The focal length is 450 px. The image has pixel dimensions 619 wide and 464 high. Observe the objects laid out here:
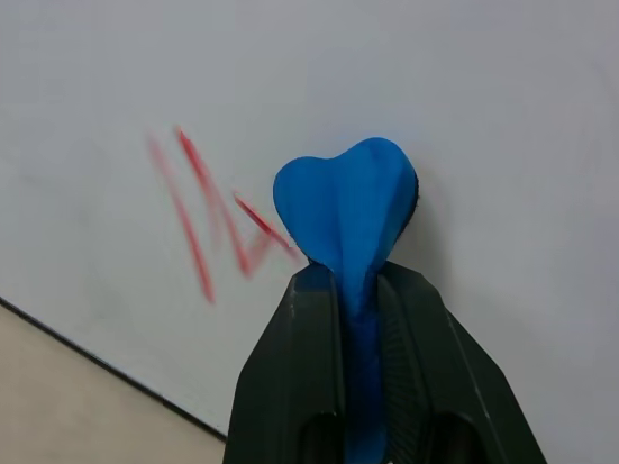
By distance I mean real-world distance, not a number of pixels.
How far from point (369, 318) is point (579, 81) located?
0.068m

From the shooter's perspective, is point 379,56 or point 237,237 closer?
point 379,56

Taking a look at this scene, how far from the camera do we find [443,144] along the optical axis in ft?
0.360

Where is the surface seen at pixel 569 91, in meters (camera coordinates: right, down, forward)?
(0.056, -0.030, 0.096)

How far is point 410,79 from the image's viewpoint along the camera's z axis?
10.8cm

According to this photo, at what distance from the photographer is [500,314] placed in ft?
0.388

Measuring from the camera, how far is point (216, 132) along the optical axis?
0.133 m

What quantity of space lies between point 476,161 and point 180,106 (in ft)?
0.283

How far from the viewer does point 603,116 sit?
95 mm

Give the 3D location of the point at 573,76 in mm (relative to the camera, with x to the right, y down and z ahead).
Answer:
(56, -33, 95)

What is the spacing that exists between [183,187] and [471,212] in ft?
0.291

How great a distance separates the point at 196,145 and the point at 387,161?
67 mm

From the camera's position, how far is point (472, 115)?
10.6 cm

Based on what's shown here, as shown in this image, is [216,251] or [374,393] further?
[216,251]

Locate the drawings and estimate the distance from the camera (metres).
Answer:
[211, 212], 0.145 metres

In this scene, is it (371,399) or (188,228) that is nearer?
(371,399)

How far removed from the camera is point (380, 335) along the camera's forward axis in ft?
0.265

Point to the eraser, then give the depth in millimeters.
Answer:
(347, 212), 95 millimeters

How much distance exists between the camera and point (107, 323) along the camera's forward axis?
0.609 feet
